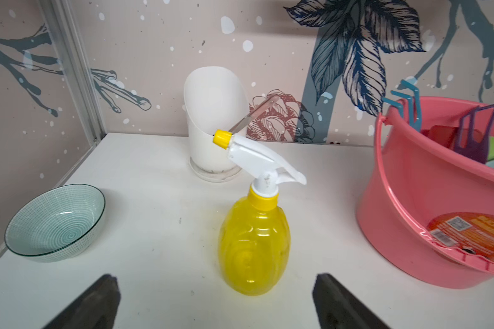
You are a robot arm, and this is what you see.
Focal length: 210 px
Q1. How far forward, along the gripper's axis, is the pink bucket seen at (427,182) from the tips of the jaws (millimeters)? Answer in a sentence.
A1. The forward distance from the fingertips along the gripper's axis to the pink bucket seen at (427,182) is 129 mm.

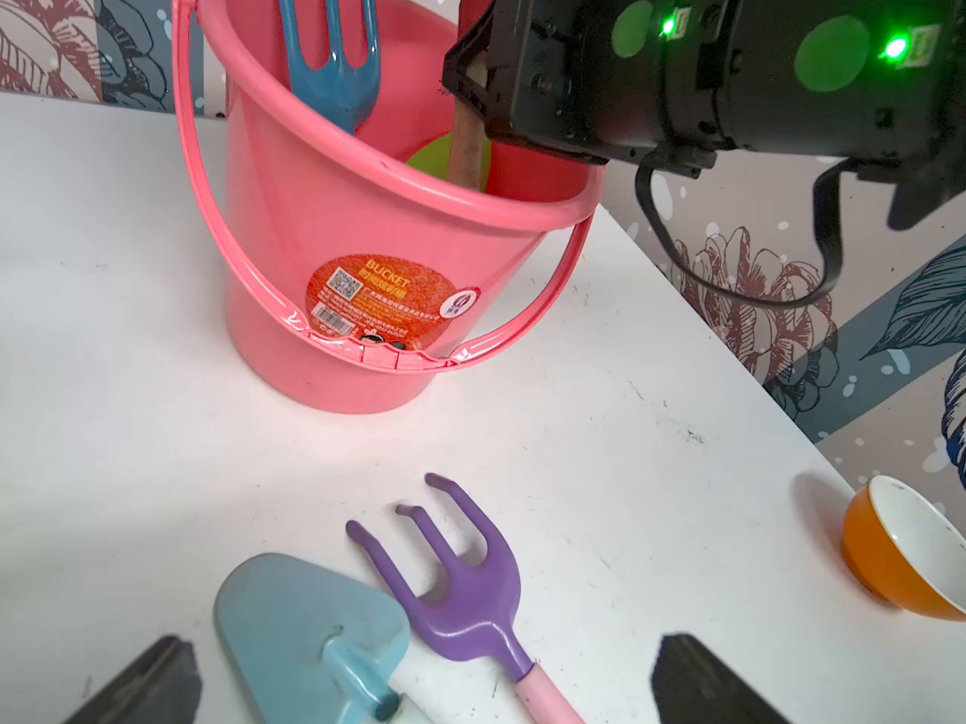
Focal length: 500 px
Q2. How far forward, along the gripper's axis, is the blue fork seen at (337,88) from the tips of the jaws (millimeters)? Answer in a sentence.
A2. The forward distance from the fingertips along the gripper's axis to the blue fork seen at (337,88) is 272 mm.

